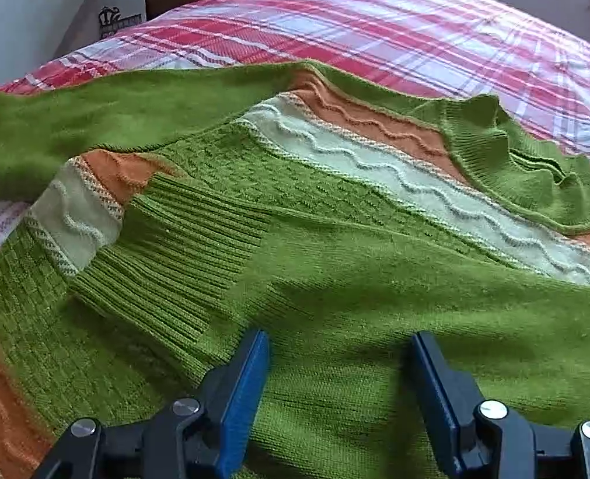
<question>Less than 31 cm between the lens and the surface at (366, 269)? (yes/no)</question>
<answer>yes</answer>
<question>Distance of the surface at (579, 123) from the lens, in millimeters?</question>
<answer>In camera coordinates, the surface at (579, 123) has a depth of 257 mm.</answer>
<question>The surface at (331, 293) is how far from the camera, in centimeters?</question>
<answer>From the lens, the surface at (331, 293) is about 12.2 cm away.</answer>
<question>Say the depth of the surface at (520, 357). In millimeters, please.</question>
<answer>The z-distance from the camera to the surface at (520, 357) is 109 mm.</answer>
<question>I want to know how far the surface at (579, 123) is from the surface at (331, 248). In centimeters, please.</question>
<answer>The vector from the surface at (579, 123) to the surface at (331, 248) has a length of 31.2 cm.</answer>
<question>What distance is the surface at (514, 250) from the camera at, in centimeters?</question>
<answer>The distance between the lens and the surface at (514, 250) is 15.1 cm.</answer>
